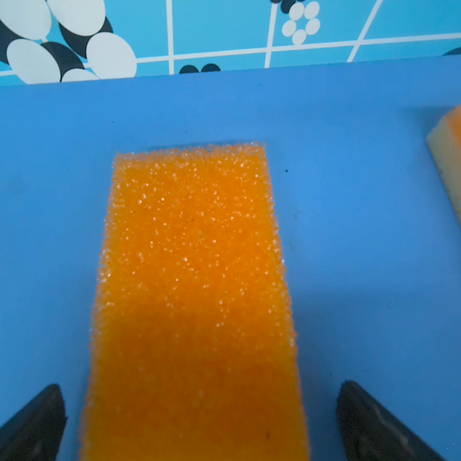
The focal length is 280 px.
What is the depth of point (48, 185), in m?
0.156
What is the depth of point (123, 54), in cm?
32.8
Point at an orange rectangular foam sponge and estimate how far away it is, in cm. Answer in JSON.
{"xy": [193, 414], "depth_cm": 8.6}
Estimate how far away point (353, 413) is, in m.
0.083
